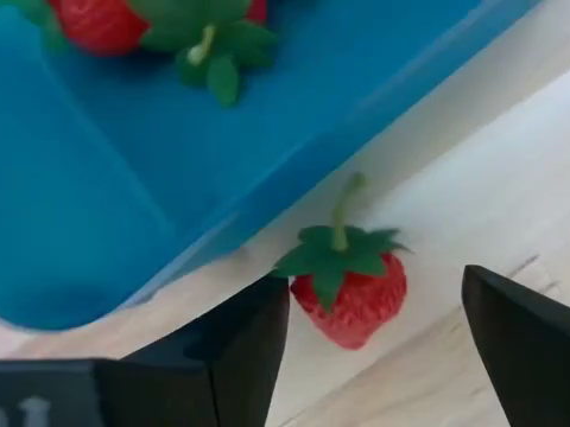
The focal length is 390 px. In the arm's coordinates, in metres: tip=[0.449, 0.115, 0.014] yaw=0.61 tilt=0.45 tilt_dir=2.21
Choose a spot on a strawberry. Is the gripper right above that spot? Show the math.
Strawberry: at (347, 281)
Going straight down, the gripper lands at: (373, 284)
Offset right in the picture ≈ -0.007 m
Offset up in the picture ≈ 0.002 m
Picture right, in the arm's axes = (cos(yaw), sin(yaw)) = (cos(0.61), sin(0.61)) = (0.820, 0.573)
Picture up, in the arm's axes = (-sin(yaw), cos(yaw)) = (-0.573, 0.820)
Move = offset right × picture right + offset up × picture up = -0.007 × (0.820, 0.573) + 0.002 × (-0.573, 0.820) = (-0.007, -0.002) m
Goal = tip + move = (0.449, 0.115) + (-0.007, -0.002) = (0.442, 0.113) m
Distance to move = √((-0.007)² + (-0.002)²) = 0.007 m
Lined up (within 0.02 m)? 0.007 < 0.02, so yes
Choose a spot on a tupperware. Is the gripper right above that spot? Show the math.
Tupperware: at (111, 203)
Going straight down, the gripper lands at: (373, 284)
Offset right in the picture ≈ -0.077 m
Offset up in the picture ≈ 0.024 m
Picture right, in the arm's axes = (cos(yaw), sin(yaw)) = (cos(0.61), sin(0.61)) = (0.820, 0.573)
Picture up, in the arm's axes = (-sin(yaw), cos(yaw)) = (-0.573, 0.820)
Move = offset right × picture right + offset up × picture up = -0.077 × (0.820, 0.573) + 0.024 × (-0.573, 0.820) = (-0.077, -0.024) m
Goal = tip + move = (0.449, 0.115) + (-0.077, -0.024) = (0.372, 0.091) m
Distance to move = √((-0.077)² + (-0.024)²) = 0.081 m
Lined up (within 0.02 m)? 0.081 ≥ 0.02, so no
